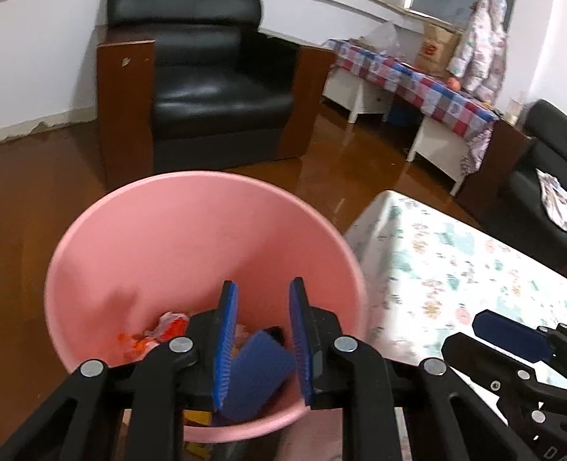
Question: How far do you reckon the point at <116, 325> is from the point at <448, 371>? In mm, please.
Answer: That's roughly 275 mm.

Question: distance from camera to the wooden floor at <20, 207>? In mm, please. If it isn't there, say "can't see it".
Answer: Estimated at 762 mm.

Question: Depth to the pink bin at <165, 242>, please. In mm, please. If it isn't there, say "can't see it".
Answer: That's 279 mm.

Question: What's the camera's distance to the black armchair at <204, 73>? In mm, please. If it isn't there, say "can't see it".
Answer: About 1073 mm.

